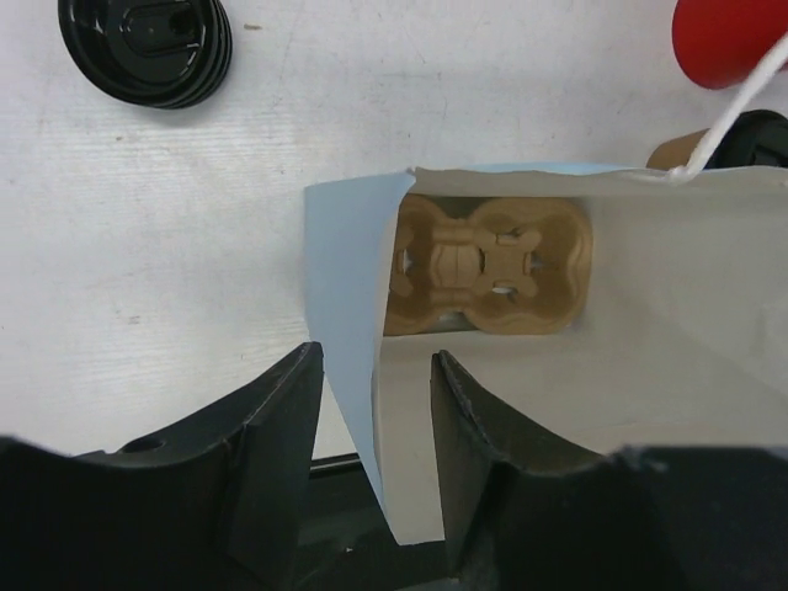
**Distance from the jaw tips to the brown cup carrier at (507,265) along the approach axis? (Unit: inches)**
7.0

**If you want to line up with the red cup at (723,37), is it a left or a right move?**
right

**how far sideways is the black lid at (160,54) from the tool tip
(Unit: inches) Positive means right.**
-5.6

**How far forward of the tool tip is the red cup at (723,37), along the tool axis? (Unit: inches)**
13.6

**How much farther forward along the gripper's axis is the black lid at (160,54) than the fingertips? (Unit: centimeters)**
22.2

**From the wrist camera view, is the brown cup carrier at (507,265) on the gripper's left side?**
No

